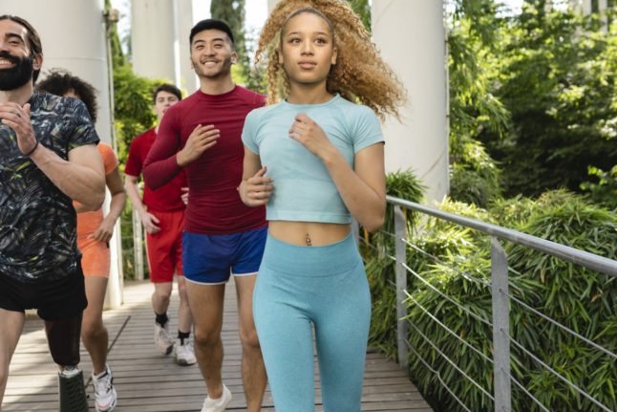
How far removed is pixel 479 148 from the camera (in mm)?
15058

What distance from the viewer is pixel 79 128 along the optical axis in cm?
302

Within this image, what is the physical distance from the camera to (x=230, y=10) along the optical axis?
27.4m

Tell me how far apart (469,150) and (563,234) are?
8.91 meters

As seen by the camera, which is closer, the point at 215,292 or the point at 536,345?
the point at 215,292

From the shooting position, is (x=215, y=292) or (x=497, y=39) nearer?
(x=215, y=292)

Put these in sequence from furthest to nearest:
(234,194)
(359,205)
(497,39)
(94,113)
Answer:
(497,39)
(94,113)
(234,194)
(359,205)

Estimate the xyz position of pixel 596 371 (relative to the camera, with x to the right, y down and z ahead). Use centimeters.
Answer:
(151, 87, 494)

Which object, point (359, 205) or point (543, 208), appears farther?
point (543, 208)

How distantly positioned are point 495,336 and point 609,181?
1110 cm

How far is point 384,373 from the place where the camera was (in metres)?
5.70

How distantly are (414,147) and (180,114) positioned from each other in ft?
16.5

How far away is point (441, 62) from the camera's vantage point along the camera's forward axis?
886 centimetres

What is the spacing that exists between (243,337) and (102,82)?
4.50 metres

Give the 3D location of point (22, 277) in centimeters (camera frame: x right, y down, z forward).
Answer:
(-93, 23, 298)

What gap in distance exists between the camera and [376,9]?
29.4ft

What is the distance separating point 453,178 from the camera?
13899 mm

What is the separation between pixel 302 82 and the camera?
2779 millimetres

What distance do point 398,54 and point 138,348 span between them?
3.86m

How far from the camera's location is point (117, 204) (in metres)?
4.30

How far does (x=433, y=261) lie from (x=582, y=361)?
1.60 meters

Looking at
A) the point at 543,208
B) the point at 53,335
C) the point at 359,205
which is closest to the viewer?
the point at 359,205

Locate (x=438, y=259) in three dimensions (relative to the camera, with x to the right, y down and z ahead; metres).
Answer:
(0.90, 0.37, 6.48)
